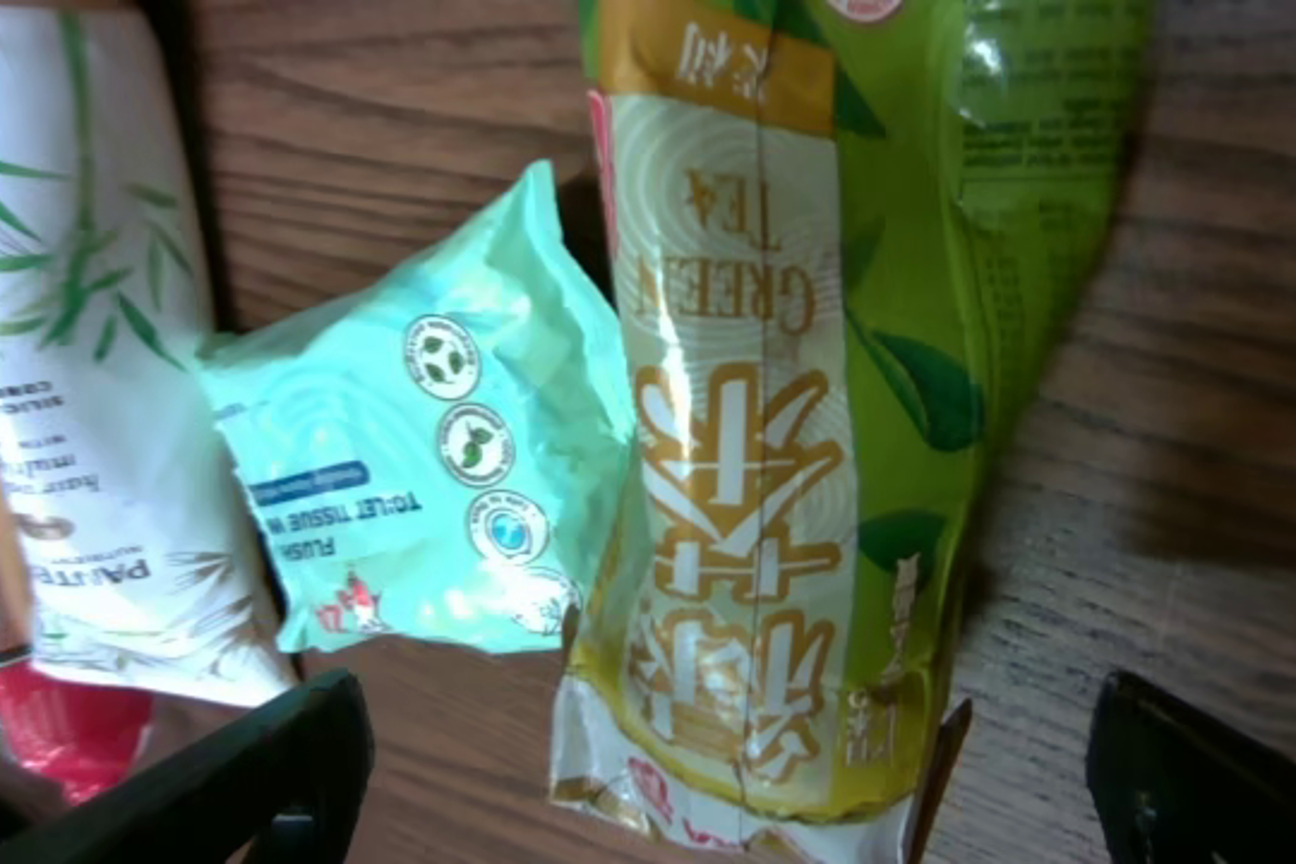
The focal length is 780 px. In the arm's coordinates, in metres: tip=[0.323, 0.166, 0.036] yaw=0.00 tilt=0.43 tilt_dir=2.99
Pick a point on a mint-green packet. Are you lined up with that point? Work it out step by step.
Mint-green packet: at (426, 409)
Spot straight below the gripper: (723, 714)
Gap right in the image ~ -0.066 m
Gap up in the image ~ 0.022 m
Image right, in the arm's axes = (cos(yaw), sin(yaw)) = (cos(0.00), sin(0.00)) = (1.000, 0.000)
Image up, in the arm's axes = (-sin(yaw), cos(yaw)) = (0.000, 1.000)
Move = gap right * image right + gap up * image up = -0.066 * (1.000, 0.000) + 0.022 * (0.000, 1.000) = (-0.066, 0.022) m
New position = tip + move = (0.323, 0.166) + (-0.066, 0.022) = (0.257, 0.188) m
Length of the move = sqrt((-0.066)**2 + 0.022**2) = 0.070 m
Lined up (within 0.02 m)? 0.070 >= 0.02, so no
